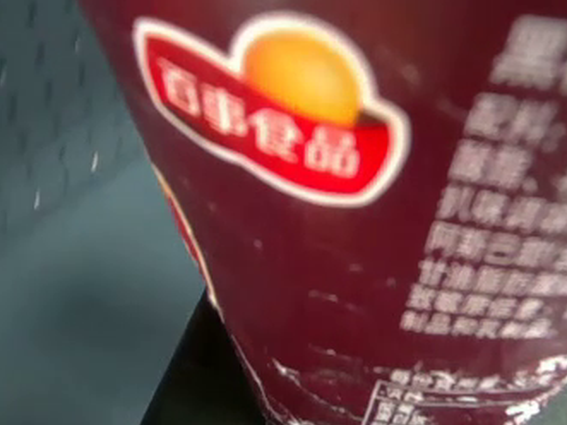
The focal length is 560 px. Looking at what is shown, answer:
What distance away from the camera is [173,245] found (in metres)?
0.383

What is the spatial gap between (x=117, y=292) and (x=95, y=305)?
16 mm

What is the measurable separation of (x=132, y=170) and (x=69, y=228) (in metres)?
0.071

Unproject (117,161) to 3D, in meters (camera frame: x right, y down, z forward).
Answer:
(-0.121, -0.037, 0.417)

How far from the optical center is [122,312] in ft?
1.114

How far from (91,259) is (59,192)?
0.174 feet

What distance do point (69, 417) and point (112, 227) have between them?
13.4 centimetres

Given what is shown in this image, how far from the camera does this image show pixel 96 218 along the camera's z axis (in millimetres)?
385

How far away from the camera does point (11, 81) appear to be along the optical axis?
0.303 metres

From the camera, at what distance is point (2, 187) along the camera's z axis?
0.335 meters

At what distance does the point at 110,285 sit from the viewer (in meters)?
0.351

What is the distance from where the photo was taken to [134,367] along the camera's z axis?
316 mm

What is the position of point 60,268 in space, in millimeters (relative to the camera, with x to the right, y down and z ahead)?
(-138, 35, 352)

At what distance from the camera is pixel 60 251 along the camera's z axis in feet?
1.183
